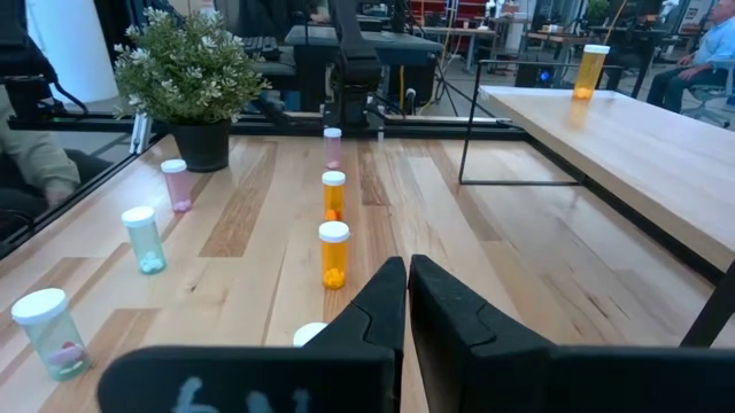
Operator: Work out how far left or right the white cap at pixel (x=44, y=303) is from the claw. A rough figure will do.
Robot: left by 0.22 meters
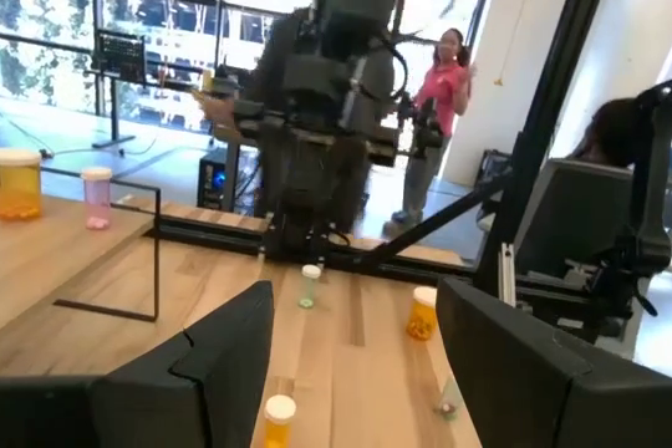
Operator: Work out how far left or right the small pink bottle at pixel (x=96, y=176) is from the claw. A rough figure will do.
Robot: left by 0.24 meters
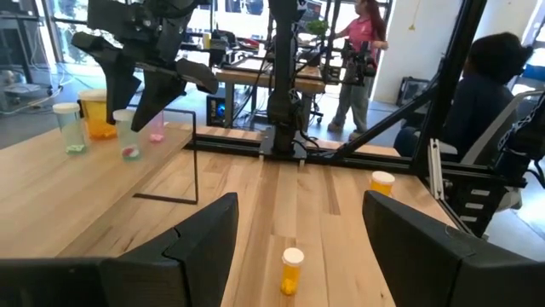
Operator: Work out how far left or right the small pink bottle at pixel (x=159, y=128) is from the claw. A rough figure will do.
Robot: left by 0.19 meters
